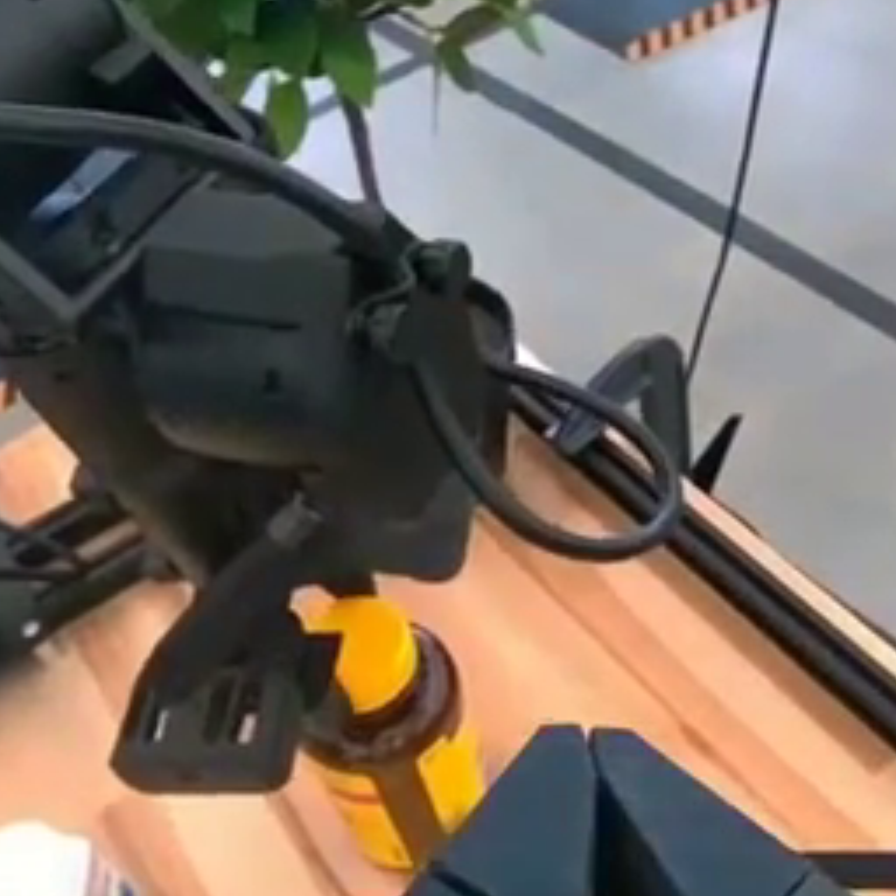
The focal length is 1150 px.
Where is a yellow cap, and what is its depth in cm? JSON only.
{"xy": [376, 666], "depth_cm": 42.9}
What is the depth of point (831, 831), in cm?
50.2
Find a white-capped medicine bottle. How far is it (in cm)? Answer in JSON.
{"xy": [50, 894], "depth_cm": 46.3}
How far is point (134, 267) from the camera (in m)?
0.256
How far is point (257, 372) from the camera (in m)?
0.253
